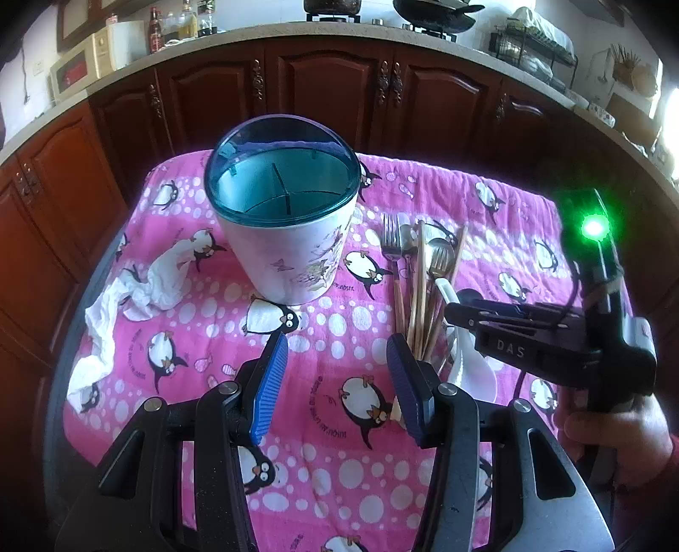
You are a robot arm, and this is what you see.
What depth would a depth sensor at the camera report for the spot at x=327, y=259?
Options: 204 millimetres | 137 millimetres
204 millimetres
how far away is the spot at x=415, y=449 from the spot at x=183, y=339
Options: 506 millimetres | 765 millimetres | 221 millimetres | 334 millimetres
221 millimetres
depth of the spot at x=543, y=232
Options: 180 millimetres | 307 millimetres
307 millimetres
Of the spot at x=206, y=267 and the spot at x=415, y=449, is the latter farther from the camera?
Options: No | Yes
No
